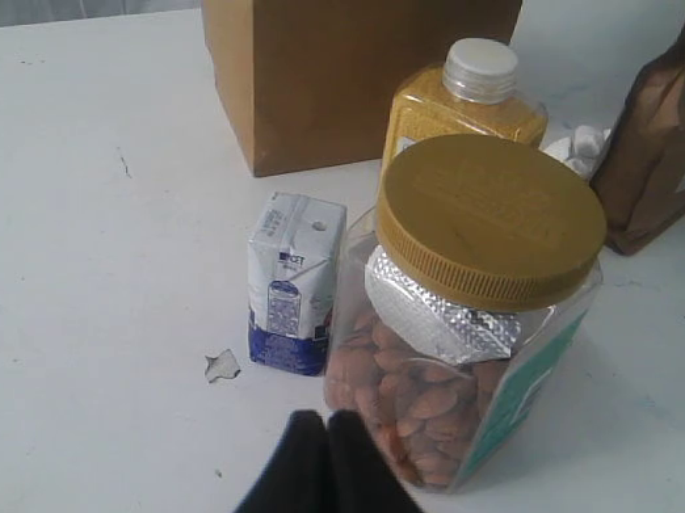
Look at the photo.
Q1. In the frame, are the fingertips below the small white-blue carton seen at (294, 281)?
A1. yes

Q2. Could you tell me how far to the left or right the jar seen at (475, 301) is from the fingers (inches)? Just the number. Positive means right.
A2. +2.3

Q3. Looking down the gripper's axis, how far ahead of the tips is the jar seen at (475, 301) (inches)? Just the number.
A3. 5.0

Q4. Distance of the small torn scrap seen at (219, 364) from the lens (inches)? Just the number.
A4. 15.2

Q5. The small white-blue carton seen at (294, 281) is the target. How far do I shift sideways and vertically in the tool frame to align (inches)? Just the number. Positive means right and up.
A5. [-0.5, -1.6]

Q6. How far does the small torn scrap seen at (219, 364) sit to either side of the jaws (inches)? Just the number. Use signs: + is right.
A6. -2.4

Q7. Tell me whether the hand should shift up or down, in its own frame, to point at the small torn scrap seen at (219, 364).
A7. down

